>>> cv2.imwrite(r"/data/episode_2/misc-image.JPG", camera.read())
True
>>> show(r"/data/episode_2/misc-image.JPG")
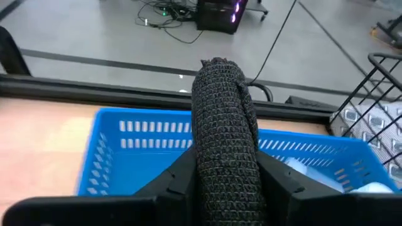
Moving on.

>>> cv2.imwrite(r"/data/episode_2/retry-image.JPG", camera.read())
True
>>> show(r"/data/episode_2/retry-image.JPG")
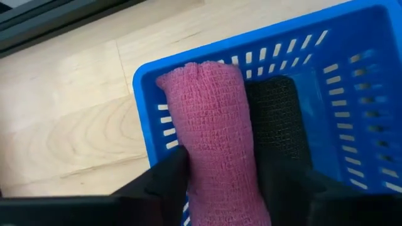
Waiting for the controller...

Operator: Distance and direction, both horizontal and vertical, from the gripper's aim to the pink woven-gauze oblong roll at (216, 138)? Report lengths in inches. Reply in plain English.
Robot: Shift it 0.2 in to the left and 0.6 in up.
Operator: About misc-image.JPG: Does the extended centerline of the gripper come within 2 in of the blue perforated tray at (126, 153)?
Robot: No.
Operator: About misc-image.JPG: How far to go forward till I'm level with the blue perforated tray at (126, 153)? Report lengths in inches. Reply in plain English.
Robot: Something like 3.6 in.
